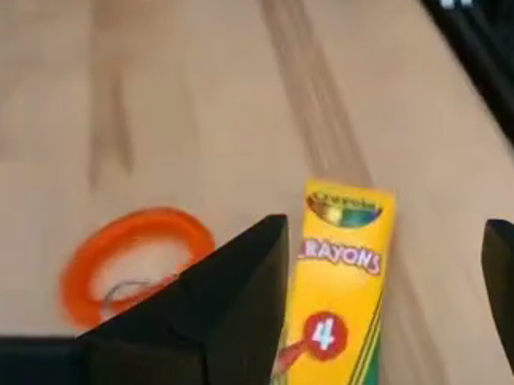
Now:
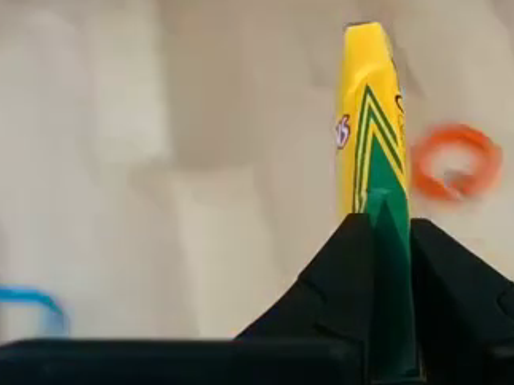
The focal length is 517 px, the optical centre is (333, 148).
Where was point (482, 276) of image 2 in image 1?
on the gripper
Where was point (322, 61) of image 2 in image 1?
[6, 125]
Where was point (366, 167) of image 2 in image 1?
moved
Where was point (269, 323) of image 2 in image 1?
on the gripper
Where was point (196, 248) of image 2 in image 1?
out of view
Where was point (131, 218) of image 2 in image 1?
out of view
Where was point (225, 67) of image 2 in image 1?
out of view
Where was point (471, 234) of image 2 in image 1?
out of view
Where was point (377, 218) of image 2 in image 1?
on the gripper
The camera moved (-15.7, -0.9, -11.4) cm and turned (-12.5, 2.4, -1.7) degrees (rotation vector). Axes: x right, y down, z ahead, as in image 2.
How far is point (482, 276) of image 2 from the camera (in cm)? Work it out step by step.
Same point in image 1: it moves with the camera, so can't triangulate
Estimated depth ~ 7.7 cm
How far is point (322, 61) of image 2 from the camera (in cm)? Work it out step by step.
Same point in image 1: (6, 125)
Lens distortion: small
Corrected for the turn = (6, 125) rotated by (12.5, -2.4, 1.7) degrees = (-36, -4)
Parallax in x = -36 - 322 = -358 px
Pixels from centre = -36 - 333 = -369 px
Depth = (focal length * move right - pixels from centre * move ahead) / parallax = (517 * (-15.7) - (-369) * (-11.4)) / (-358) = (-8116.9 - 4206.6) / (-358) = -12323.5 / (-358) = 34.4 cm
